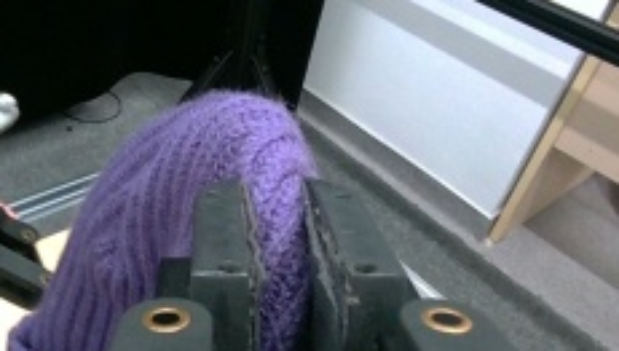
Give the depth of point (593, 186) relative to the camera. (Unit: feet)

6.1 feet

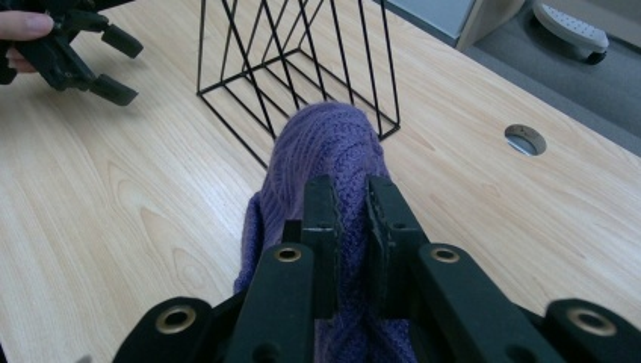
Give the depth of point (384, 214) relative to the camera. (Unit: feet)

0.3 feet

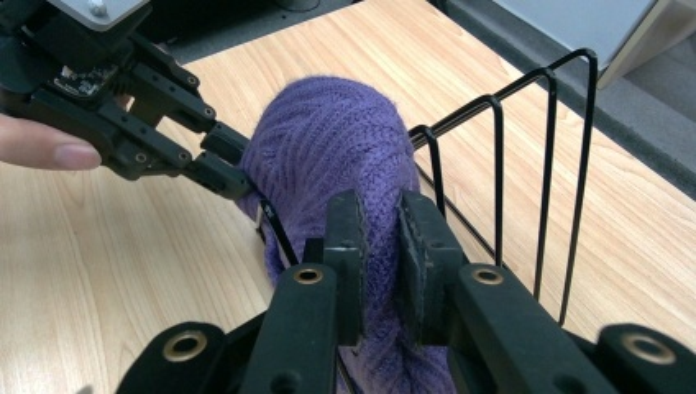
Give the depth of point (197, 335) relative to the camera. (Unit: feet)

0.2 feet

